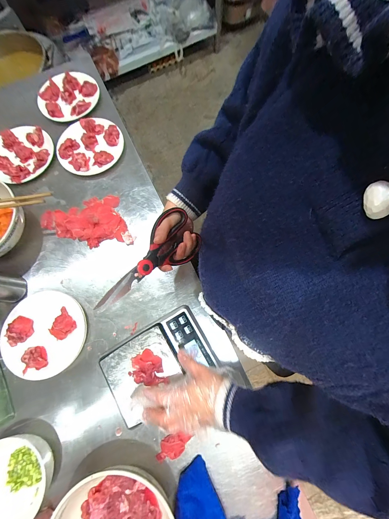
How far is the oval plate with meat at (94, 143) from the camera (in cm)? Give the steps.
Edge pixels: (56, 147), (124, 147)
Real span: about 18.2 cm
Apparent span = 124 - 56 = 68 px
Focal length: about 220 px
Distance from the camera = focal length * real span / apparent span = 220 * 18.2 / 68 = 58.9 cm
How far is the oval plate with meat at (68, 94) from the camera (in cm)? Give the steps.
Edge pixels: (37, 97), (99, 96)
Real span: about 18.3 cm
Apparent span = sqrt((99 - 37)^2 + (97 - 96)^2) = 62 px
Distance from the camera = focal length * real span / apparent span = 220 * 18.3 / 62 = 64.9 cm
